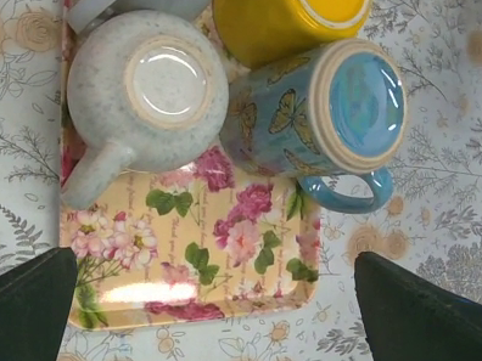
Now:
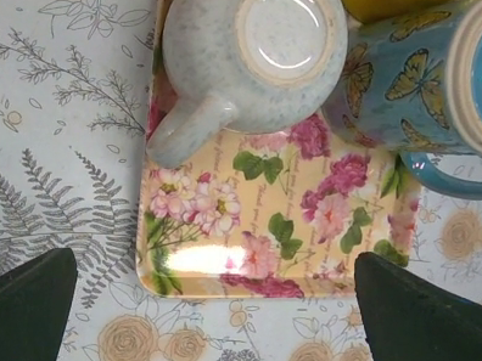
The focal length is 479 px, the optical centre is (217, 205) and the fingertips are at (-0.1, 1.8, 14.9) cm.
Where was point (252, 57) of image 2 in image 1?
[142, 107]
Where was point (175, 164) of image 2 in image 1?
[86, 206]
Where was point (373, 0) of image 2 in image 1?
[255, 49]
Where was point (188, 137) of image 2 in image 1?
[93, 180]
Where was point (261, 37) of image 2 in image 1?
[148, 89]
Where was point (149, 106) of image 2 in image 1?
[61, 155]
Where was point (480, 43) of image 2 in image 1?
[333, 81]
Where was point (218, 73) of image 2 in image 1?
[114, 122]
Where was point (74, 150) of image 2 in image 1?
out of view
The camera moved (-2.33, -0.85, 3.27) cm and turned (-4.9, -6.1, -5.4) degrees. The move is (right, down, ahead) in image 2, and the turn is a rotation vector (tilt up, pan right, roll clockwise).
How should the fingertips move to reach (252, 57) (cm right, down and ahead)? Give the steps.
Same point in image 1: (142, 107)
Lens distortion: small
Corrected for the turn = (142, 107) rotated by (4.9, 6.1, 5.4) degrees = (204, 60)
Parallax in x = 204 - 252 = -48 px
Pixels from centre = 204 - 217 = -13 px
Depth = (focal length * move right - pixels from centre * move ahead) / parallax = (479 * (-2.33) - (-13) * 3.27) / (-48) = (-1116.07 - (-42.51)) / (-48) = -1073.56 / (-48) = 22.4 cm
Right of the camera = (x - centre x) * depth / focal length = (252 - 217) * 22.4 / 479 = 1.6 cm
Down from the camera = (y - centre y) * depth / focal length = (57 - 205) * 22.4 / 479 = -6.9 cm
From the fingertips = (right, down, depth) - fingertips = (1.6, -6.9, 22.4) - (-0.1, 1.8, 14.9) = (1.7, -8.7, 7.5) cm
Between the fingers? no
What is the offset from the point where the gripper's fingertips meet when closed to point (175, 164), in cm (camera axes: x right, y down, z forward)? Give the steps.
Same point in image 1: (86, 206)
Lens distortion: small
Corrected for the turn = (86, 206) rotated by (4.9, 6.1, 5.4) degrees = (141, 156)
Parallax in x = 141 - 175 = -34 px
Pixels from centre = 141 - 217 = -76 px
Depth = (focal length * move right - pixels from centre * move ahead) / parallax = (479 * (-2.33) - (-76) * 3.27) / (-34) = (-1116.07 - (-248.52)) / (-34) = -867.55 / (-34) = 25.5 cm
Right of the camera = (x - centre x) * depth / focal length = (175 - 217) * 25.5 / 479 = -2.2 cm
Down from the camera = (y - centre y) * depth / focal length = (164 - 205) * 25.5 / 479 = -2.2 cm
From the fingertips = (right, down, depth) - fingertips = (-2.2, -2.2, 25.5) - (-0.1, 1.8, 14.9) = (-2.1, -4.0, 10.6) cm
Between the fingers? no
